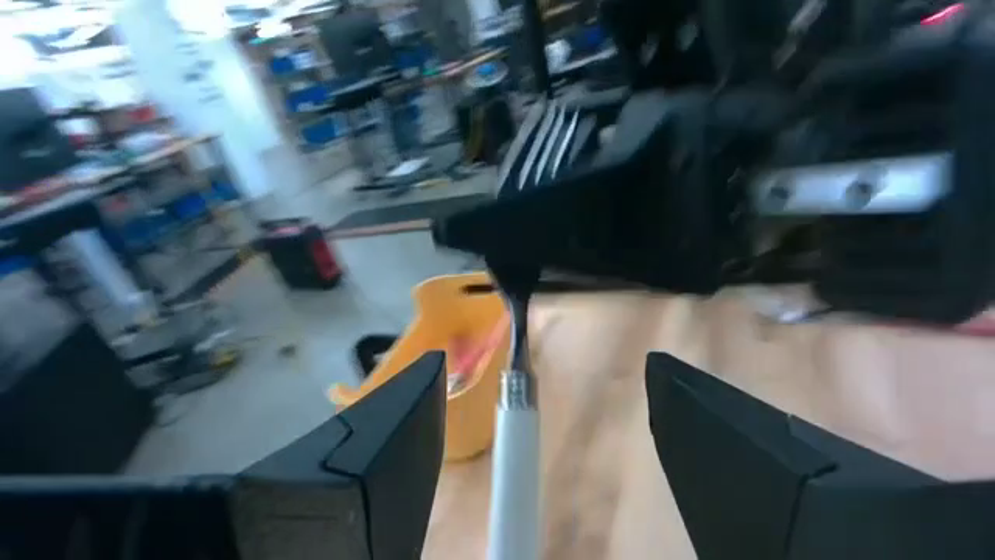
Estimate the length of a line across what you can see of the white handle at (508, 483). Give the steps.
Real size: about 1.3 cm
Edge pixels: (492, 483), (538, 485)
Apparent size = sqrt((538 - 492)^2 + (485 - 483)^2) = 46 px
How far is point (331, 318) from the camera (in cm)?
275.1
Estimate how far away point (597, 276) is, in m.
0.15
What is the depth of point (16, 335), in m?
2.15
